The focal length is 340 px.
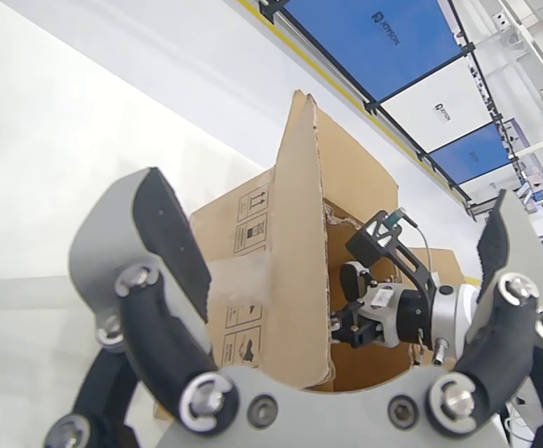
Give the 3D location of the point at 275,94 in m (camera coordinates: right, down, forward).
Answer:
(0.018, -0.783, 1.990)

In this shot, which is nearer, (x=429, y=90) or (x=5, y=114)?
(x=5, y=114)

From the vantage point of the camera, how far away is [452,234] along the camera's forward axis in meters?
4.251

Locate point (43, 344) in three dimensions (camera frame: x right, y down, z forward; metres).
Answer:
(-0.196, 0.103, 0.334)

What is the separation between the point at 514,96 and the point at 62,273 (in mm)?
8820

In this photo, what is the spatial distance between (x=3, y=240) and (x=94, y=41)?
1125 millimetres

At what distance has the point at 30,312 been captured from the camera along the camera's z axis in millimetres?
335

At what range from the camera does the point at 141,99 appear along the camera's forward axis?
488 mm

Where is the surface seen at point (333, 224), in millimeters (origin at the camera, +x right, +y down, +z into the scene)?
(90, 2, 484)

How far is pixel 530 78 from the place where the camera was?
6.274 metres

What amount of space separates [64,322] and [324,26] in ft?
8.585

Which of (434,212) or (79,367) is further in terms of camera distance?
(434,212)

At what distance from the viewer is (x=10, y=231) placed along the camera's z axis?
0.339m

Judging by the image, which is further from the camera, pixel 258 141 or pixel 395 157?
pixel 395 157

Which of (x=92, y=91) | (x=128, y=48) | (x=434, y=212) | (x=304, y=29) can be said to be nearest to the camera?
(x=92, y=91)

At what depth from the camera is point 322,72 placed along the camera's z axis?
8.742 feet

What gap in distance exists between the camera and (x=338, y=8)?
7.221ft

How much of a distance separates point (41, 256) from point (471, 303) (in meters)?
0.415

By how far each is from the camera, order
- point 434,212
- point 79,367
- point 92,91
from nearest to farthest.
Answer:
point 79,367, point 92,91, point 434,212

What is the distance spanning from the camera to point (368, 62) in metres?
2.677

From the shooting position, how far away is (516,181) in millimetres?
5095

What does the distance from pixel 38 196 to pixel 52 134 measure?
74mm

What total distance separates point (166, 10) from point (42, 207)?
149.5 centimetres
